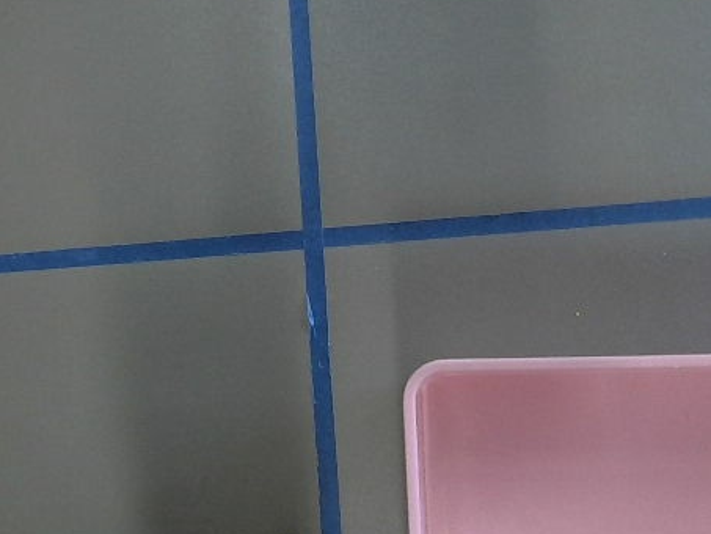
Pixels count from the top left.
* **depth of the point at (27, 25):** 388 mm
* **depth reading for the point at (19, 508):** 371 mm
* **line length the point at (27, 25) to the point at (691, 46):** 346 mm
